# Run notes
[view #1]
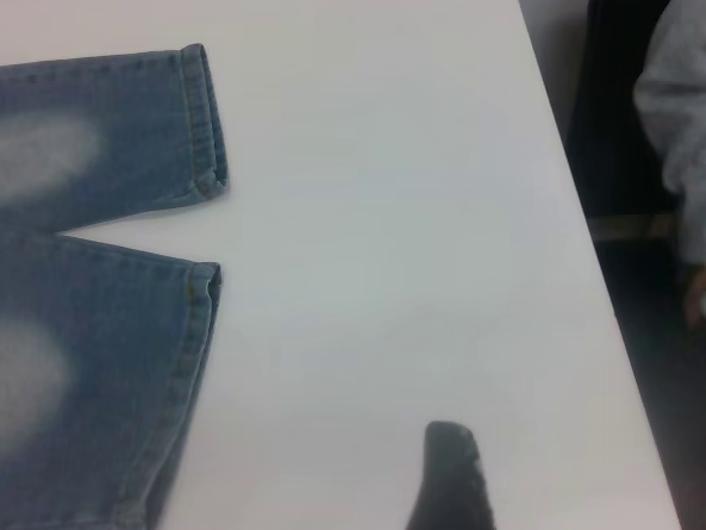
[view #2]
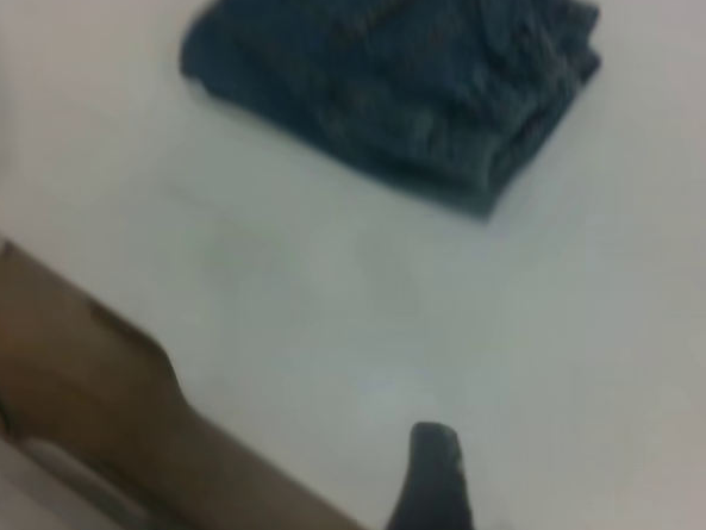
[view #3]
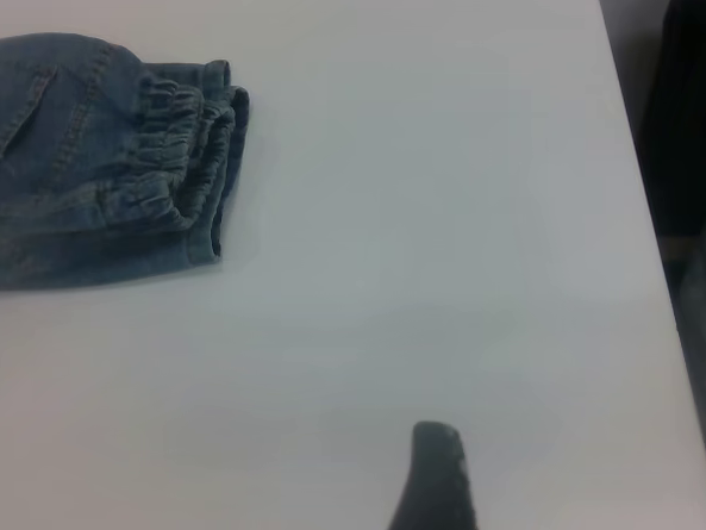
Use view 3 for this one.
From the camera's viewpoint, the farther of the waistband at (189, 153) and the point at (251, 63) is the point at (251, 63).
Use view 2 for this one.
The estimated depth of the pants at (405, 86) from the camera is 53.0 cm.
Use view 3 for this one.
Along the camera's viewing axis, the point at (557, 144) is 54.1 cm out.
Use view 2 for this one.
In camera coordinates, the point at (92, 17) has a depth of 57.1 cm.
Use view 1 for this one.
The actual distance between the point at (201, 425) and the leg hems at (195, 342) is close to 5.8 cm.
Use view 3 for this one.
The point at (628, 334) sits 45.1 cm from the camera.
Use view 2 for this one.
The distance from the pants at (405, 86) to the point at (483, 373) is 21.3 cm.
